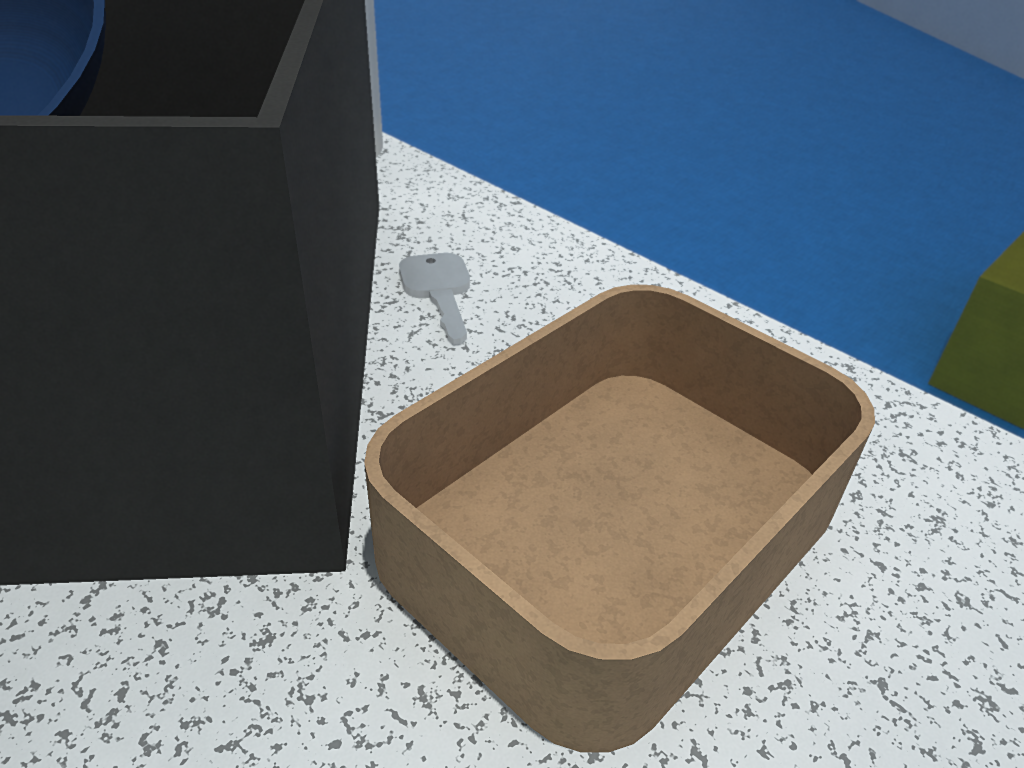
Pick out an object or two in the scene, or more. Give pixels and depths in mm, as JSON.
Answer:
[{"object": "tray", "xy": [610, 504], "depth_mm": 230}]

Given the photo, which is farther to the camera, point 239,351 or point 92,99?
point 92,99

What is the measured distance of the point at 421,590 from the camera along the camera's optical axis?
19.1 cm

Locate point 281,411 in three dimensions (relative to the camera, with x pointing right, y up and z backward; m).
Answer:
(-0.050, -0.006, -0.175)

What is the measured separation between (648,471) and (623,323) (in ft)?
0.16

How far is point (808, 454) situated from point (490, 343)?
0.11 metres

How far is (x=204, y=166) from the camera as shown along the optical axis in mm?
138

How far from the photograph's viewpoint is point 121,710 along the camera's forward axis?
18.1 centimetres

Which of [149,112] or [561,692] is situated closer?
[561,692]

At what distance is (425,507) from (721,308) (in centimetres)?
15.0

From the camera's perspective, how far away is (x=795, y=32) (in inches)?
129.29

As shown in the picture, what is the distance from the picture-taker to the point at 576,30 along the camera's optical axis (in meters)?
3.19

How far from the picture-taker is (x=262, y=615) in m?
0.20

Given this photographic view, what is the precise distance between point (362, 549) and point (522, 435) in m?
0.06

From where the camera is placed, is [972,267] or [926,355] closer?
[926,355]

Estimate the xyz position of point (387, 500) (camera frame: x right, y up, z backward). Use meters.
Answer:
(-0.028, -0.026, -0.182)

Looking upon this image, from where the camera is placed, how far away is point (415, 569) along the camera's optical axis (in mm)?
188

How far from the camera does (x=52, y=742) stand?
0.574ft
